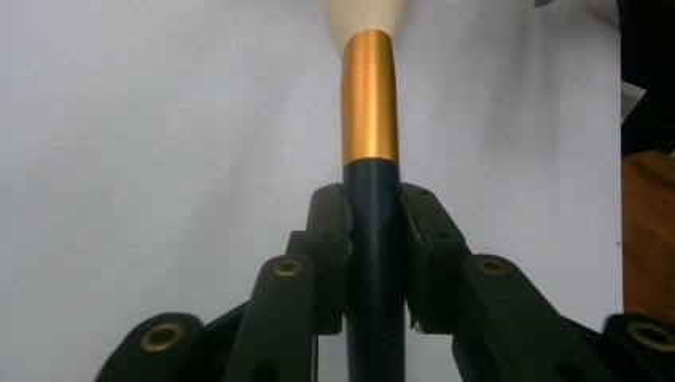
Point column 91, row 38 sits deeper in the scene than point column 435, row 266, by fourteen centimetres.
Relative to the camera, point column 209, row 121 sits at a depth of nineteen centimetres.
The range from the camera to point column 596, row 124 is twenty-five centimetres.
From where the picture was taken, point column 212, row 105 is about twenty centimetres away.
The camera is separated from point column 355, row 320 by eight centimetres.
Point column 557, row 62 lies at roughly twenty-eight centimetres from the camera.
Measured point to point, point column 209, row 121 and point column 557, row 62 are twenty-eight centimetres apart.
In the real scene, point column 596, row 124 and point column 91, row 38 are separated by thirty-four centimetres, point to point.
